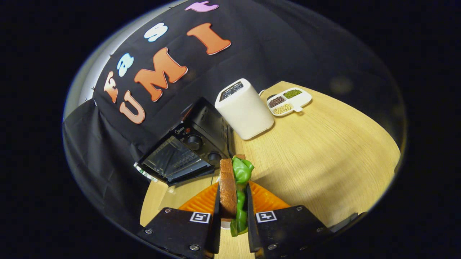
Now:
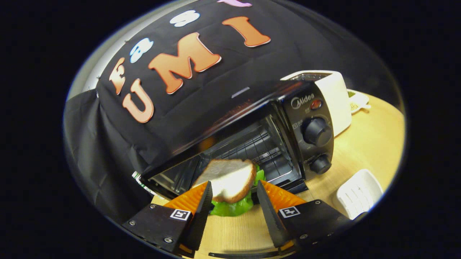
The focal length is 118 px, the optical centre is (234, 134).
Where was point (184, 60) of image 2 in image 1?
[160, 74]
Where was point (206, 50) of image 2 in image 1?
[175, 63]
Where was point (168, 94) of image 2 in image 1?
[153, 101]
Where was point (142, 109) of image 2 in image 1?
[136, 113]
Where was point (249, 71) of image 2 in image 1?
[211, 78]
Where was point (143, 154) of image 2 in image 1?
[141, 148]
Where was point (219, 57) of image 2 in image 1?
[186, 69]
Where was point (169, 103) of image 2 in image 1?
[155, 107]
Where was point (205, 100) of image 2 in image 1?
[181, 104]
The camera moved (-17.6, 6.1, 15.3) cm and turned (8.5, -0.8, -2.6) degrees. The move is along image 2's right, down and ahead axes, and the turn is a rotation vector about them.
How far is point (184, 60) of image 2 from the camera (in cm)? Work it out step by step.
In image 1: (160, 74)
Lens distortion: too large to triangulate
Depth by eye: about 44.4 cm
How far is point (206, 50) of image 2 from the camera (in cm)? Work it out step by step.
In image 1: (175, 63)
Lens distortion: too large to triangulate
Depth by eye: about 42.1 cm
